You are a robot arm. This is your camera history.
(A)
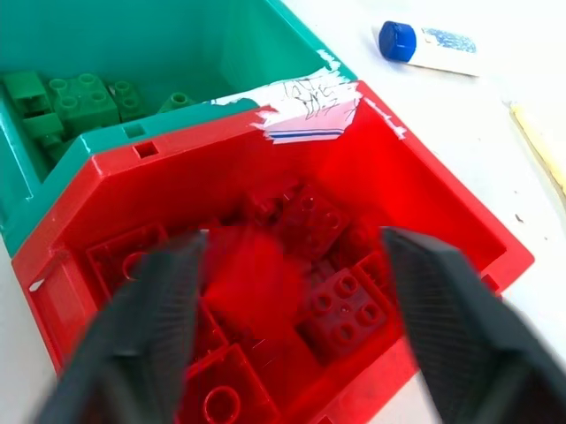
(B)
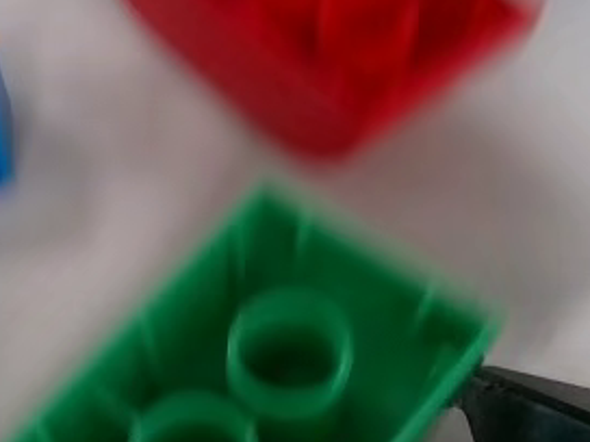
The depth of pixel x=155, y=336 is 10.0 centimetres.
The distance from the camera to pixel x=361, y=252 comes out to 10.2 centimetres.
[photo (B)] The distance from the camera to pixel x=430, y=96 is 12.1 centimetres.
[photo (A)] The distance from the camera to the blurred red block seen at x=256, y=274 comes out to 16.0 centimetres.
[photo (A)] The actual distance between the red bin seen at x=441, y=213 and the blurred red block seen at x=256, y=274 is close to 9.6 centimetres.
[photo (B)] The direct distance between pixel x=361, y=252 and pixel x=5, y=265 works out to 5.7 centimetres.
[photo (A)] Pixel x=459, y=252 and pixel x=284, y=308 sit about 9.6 centimetres from each other.
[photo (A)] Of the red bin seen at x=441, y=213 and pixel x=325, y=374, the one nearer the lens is pixel x=325, y=374.
